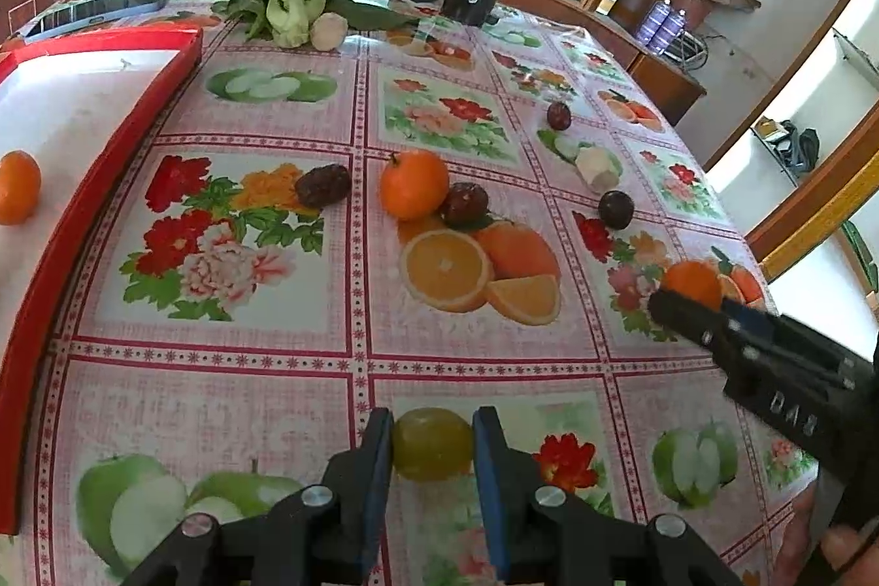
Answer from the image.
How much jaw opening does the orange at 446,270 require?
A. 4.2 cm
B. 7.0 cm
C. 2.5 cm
A
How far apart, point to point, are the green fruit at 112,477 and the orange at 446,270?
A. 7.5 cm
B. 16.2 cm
B
